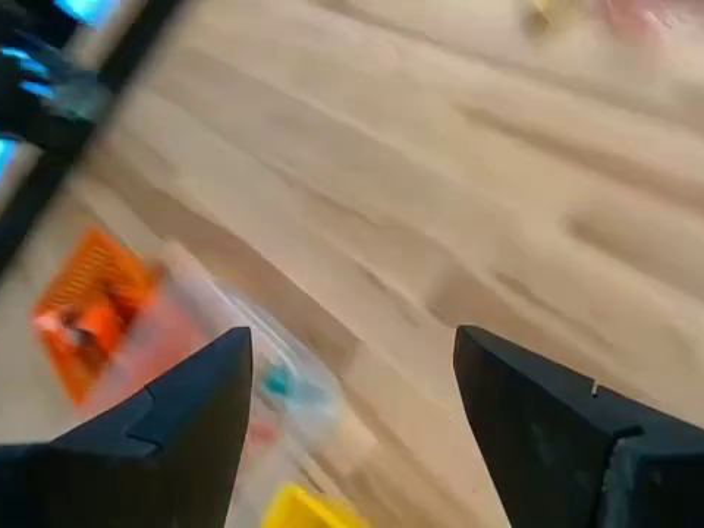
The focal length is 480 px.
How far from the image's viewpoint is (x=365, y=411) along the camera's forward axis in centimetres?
33.0

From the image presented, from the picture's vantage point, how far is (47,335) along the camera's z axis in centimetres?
39.7

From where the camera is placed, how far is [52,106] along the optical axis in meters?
0.548

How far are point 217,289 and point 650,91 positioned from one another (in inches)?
13.71

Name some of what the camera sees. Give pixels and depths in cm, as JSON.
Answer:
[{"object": "orange tub", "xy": [97, 307], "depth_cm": 40.5}]

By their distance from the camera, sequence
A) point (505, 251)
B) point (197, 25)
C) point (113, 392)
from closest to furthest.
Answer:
point (505, 251) < point (113, 392) < point (197, 25)

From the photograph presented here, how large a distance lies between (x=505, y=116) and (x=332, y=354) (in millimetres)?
212

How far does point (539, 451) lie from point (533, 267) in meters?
0.252

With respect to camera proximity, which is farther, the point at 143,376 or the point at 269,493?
the point at 143,376

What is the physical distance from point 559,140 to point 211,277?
29.7 centimetres

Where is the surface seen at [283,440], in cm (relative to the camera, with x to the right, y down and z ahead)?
(-5.1, 13.0, 34.8)

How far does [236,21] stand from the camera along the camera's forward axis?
516mm

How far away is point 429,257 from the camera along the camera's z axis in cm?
34.3

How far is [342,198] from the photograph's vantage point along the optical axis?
389mm

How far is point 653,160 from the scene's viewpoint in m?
0.300

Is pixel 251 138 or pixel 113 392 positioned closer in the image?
pixel 113 392

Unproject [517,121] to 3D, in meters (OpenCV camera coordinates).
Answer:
(0.115, -0.101, 0.345)

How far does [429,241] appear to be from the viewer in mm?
346
